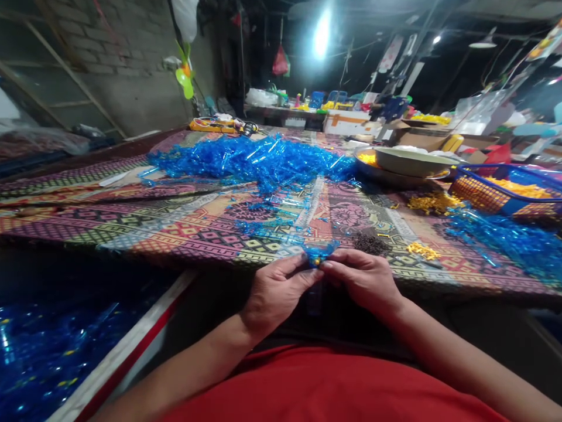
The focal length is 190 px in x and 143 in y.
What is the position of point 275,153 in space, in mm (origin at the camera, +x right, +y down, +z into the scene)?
(-17, -284, 684)

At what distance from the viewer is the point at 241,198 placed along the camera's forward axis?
53.4 cm

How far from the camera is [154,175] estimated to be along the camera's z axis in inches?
23.95

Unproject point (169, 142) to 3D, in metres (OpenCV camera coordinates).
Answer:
(-0.518, -0.429, 0.892)

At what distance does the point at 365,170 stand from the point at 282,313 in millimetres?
666

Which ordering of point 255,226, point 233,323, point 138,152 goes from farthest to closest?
1. point 138,152
2. point 255,226
3. point 233,323

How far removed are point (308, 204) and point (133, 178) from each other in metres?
0.54

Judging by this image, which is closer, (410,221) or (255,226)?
(255,226)

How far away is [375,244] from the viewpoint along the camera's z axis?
401mm

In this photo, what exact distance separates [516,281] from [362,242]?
1.030ft

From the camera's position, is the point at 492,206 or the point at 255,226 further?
the point at 492,206

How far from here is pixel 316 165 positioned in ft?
2.32

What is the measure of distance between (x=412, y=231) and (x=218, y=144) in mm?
731

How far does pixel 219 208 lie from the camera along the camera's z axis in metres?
0.49

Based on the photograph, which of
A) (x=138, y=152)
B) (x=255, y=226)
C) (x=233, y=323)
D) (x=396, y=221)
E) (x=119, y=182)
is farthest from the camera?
(x=138, y=152)

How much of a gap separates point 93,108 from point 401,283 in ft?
9.34

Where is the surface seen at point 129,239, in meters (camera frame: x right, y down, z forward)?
(-0.296, 0.073, 0.377)

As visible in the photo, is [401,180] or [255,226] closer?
[255,226]

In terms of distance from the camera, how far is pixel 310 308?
0.25 meters

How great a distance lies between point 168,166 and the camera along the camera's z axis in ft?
2.09

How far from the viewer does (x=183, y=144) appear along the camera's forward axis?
0.91 metres

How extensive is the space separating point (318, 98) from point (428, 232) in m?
3.05

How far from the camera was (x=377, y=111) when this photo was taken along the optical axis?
1027 millimetres
